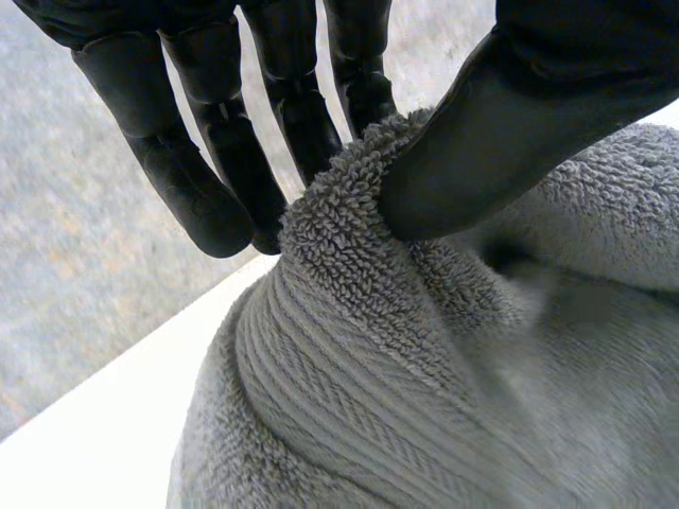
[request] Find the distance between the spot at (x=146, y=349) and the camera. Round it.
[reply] 59cm
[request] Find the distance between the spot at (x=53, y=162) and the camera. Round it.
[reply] 53cm
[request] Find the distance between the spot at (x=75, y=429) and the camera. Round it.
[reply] 51cm
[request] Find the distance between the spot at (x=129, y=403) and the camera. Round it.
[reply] 51cm
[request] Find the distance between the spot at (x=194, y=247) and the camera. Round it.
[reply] 62cm
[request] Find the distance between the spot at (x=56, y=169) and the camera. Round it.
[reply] 53cm
